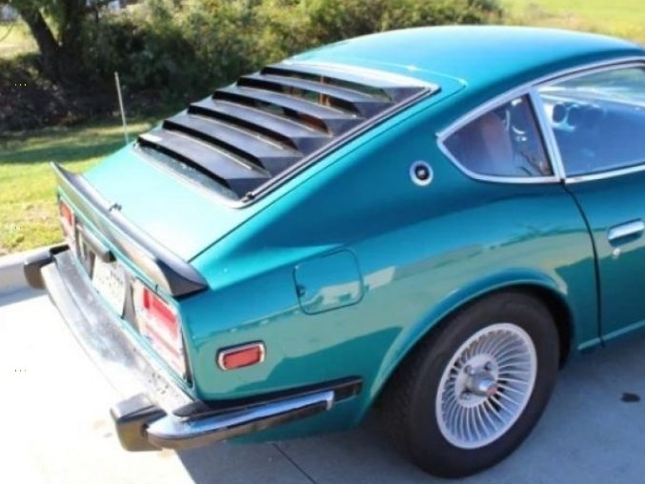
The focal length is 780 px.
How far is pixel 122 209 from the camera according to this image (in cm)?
312

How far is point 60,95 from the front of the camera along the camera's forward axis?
54.8 feet

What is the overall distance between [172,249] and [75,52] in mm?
16081

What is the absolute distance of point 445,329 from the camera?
280 cm

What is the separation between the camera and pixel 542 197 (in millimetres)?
3035

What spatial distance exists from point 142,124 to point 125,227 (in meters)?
12.7

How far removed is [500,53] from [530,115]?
0.34 metres

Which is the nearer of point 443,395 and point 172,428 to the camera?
point 172,428

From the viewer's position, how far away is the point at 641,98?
150 inches

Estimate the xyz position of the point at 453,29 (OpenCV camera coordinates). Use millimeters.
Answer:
(659, -1070, 3965)

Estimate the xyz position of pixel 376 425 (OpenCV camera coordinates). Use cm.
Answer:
(21, 72, 311)

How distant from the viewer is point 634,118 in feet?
12.1

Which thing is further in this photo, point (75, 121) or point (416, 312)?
point (75, 121)

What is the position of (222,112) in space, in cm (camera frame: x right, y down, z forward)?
(-46, -59, 355)

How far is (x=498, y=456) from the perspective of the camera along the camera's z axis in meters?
3.11

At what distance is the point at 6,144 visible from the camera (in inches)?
554

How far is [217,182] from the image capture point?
2997 millimetres

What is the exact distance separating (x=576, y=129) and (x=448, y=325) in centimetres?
133

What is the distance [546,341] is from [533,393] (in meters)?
0.22

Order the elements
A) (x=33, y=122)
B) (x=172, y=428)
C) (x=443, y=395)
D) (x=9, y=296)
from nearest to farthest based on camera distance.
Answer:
(x=172, y=428) → (x=443, y=395) → (x=9, y=296) → (x=33, y=122)

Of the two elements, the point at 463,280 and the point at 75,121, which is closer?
the point at 463,280

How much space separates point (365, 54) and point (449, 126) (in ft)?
2.92

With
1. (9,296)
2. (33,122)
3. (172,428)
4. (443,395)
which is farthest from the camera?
(33,122)
